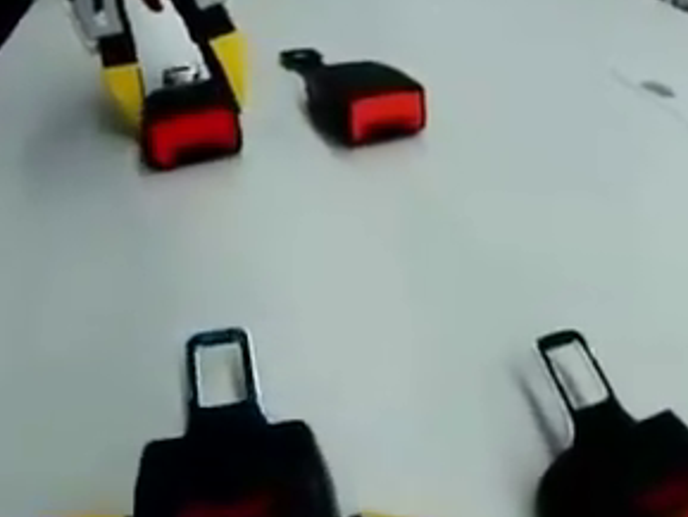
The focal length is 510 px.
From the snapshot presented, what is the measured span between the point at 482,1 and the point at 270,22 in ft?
0.896

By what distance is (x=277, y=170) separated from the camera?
0.250 meters

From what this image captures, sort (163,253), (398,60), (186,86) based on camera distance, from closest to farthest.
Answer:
1. (163,253)
2. (186,86)
3. (398,60)

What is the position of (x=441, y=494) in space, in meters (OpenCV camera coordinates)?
(0.031, 0.066, 0.132)

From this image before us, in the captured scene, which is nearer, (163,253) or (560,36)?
(163,253)

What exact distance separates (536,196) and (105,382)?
210 millimetres

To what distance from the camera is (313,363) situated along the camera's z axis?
165 millimetres

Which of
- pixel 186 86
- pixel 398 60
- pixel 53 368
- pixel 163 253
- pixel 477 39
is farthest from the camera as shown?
pixel 477 39

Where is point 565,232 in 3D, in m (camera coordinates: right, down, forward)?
(0.104, -0.014, 0.220)

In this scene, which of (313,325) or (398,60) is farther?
(398,60)

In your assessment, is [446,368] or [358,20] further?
[358,20]

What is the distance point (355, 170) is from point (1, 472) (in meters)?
0.205

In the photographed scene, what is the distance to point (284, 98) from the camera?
0.314 meters

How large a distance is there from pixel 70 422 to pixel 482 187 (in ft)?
0.683

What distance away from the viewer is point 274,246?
20.7 cm

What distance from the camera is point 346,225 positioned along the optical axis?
0.714 ft

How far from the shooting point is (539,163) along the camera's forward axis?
0.263 metres

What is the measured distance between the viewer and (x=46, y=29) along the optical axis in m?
0.556

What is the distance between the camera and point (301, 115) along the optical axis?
29.5 centimetres

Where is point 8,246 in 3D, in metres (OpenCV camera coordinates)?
(-0.163, -0.009, 0.207)

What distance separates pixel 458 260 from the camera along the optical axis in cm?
20.3

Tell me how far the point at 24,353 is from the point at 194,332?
69 mm

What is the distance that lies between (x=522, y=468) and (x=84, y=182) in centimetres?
24.8
